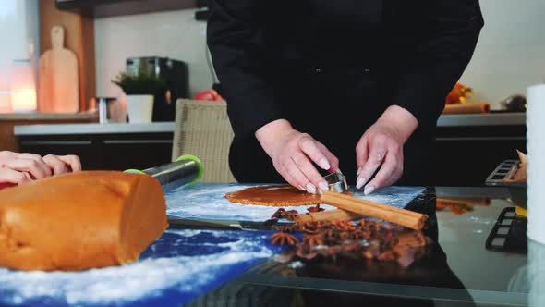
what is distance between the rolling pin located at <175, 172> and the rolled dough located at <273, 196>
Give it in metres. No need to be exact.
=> 0.2 m
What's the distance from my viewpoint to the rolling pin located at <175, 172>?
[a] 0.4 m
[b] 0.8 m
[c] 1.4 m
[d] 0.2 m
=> [c]
